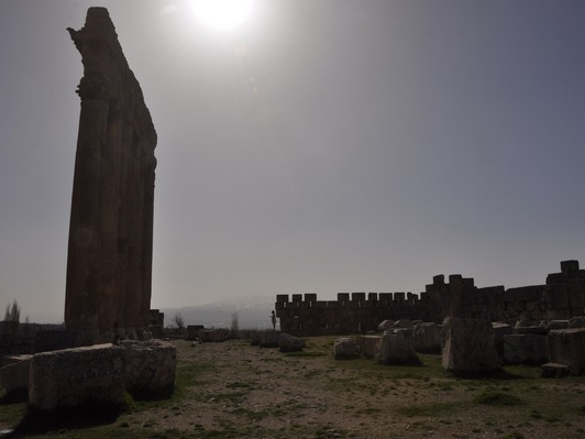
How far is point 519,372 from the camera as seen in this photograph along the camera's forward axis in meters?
11.1

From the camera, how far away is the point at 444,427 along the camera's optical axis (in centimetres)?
634

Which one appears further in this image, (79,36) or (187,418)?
(79,36)

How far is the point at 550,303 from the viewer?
20528 millimetres

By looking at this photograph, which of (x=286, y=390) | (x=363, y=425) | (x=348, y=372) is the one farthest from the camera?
(x=348, y=372)

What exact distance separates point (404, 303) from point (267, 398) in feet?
87.7

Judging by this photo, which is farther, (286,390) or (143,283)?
(143,283)

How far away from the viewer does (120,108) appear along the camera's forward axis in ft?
58.9

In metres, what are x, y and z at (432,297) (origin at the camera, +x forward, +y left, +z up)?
(32.37, -9.46, -5.27)

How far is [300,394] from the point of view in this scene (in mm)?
9280

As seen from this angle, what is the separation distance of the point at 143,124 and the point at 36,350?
12494 millimetres

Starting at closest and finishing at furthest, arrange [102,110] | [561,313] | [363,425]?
[363,425], [102,110], [561,313]

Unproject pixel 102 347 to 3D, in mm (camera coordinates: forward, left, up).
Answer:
(8342, 3231, -2177)

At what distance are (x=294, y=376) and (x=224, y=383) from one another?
1.77 m

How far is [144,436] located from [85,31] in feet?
46.1

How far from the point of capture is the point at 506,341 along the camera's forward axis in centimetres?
1271

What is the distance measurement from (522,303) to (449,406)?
17121 millimetres

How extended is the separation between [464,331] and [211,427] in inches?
274

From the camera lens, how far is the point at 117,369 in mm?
7846

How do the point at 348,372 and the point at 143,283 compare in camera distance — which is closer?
the point at 348,372

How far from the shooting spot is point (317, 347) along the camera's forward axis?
2038 cm

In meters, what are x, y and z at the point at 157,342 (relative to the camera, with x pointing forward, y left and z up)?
(10.27, 2.83, -2.60)

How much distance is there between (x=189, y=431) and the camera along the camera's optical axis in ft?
21.4
